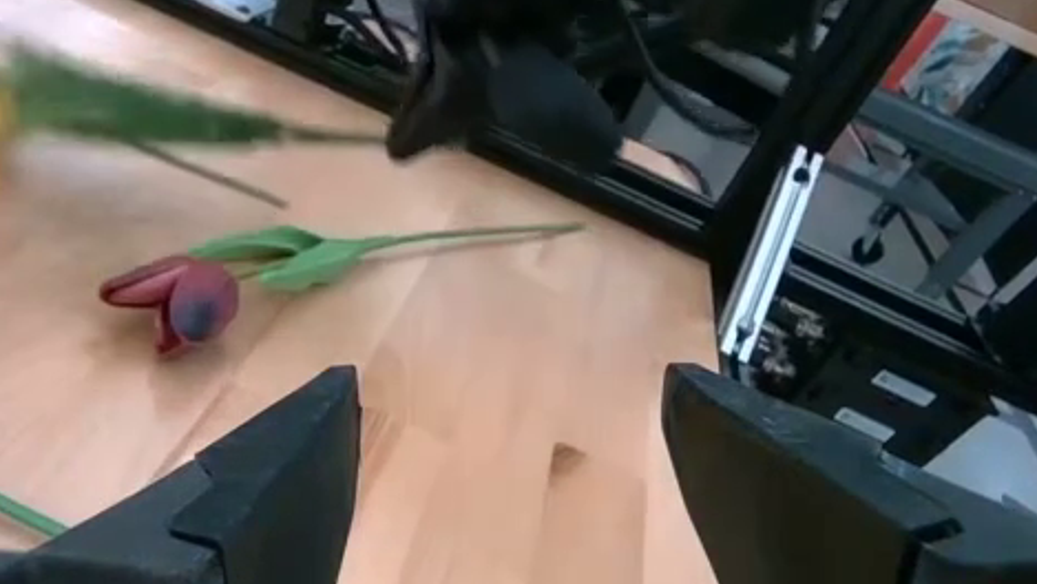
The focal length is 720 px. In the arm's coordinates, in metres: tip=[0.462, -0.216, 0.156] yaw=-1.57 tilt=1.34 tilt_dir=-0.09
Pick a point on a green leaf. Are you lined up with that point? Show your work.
Green leaf: at (319, 264)
Spot straight below the gripper: below the image
Gap right in the image ~ -0.023 m
Gap up in the image ~ 0.226 m
Image right, in the arm's axes = (cos(yaw), sin(yaw)) = (cos(-1.57), sin(-1.57)) = (0.001, -1.000)
Image up, in the arm's axes = (-sin(yaw), cos(yaw)) = (1.000, 0.001)
Move = gap right * image right + gap up * image up = -0.023 * (0.001, -1.000) + 0.226 * (1.000, 0.001) = (0.226, 0.023) m
New position = tip + move = (0.462, -0.216) + (0.226, 0.023) = (0.688, -0.193) m
Length of the move = sqrt(0.226**2 + 0.023**2) = 0.227 m
Lined up (within 0.02 m)? 0.227 >= 0.02, so no
